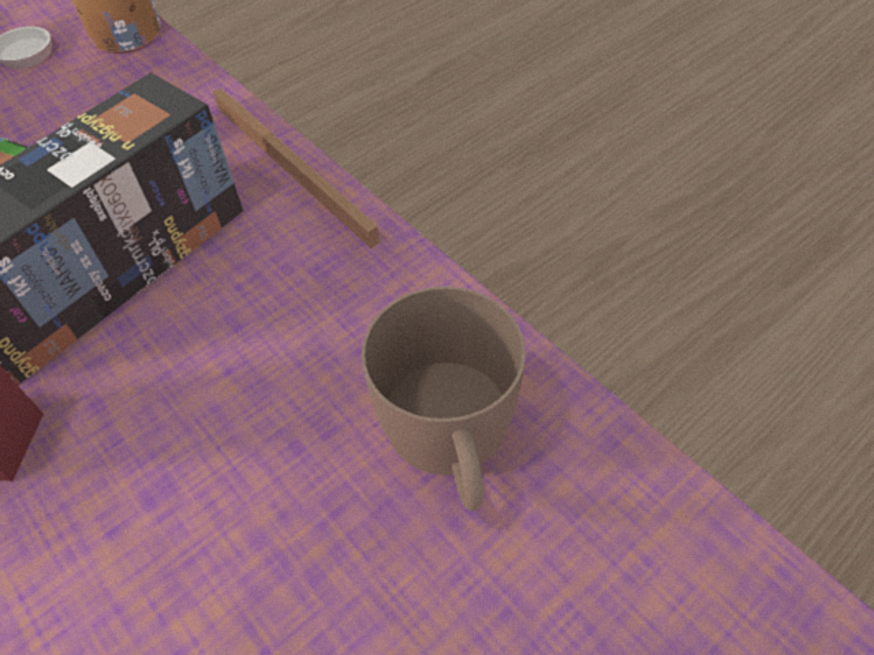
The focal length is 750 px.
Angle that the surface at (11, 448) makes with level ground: 90°
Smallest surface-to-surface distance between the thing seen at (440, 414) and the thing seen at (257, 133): 11.0 cm
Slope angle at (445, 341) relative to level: 83°
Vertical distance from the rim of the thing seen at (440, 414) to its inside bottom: 6.7 cm
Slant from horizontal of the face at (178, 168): 90°
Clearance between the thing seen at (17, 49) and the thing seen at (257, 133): 18.7 cm
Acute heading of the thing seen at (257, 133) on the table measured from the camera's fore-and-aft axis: 38°
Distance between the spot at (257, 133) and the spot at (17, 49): 28.8 cm
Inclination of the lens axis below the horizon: 54°
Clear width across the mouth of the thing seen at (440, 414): 8.2 cm
